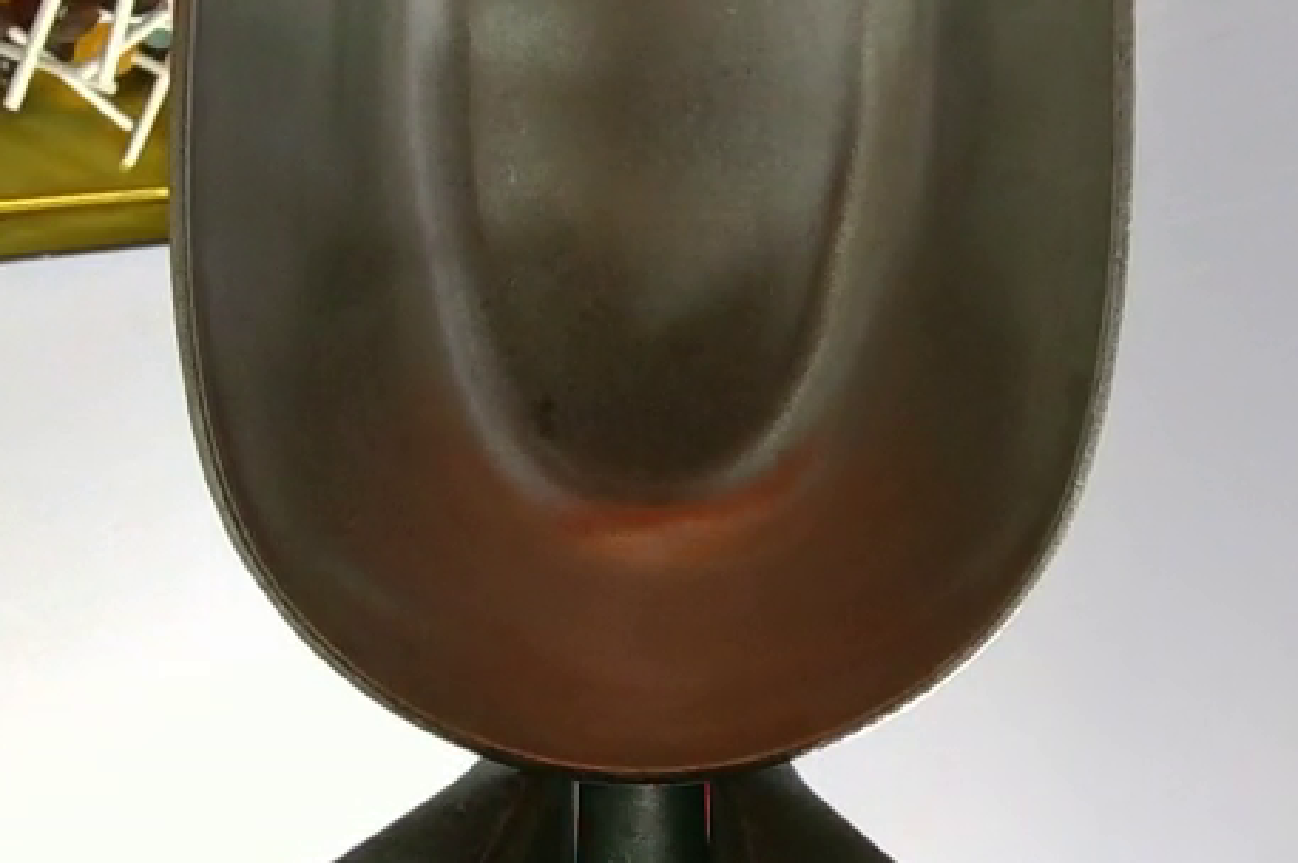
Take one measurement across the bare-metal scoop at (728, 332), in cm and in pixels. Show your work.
Physical size ≈ 8.4 cm
Endpoints: (186, 332), (1111, 332)
Apparent size = 1111 − 186 = 925 px
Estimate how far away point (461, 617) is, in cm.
11.4
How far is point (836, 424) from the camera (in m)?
0.121
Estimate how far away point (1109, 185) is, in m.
0.099
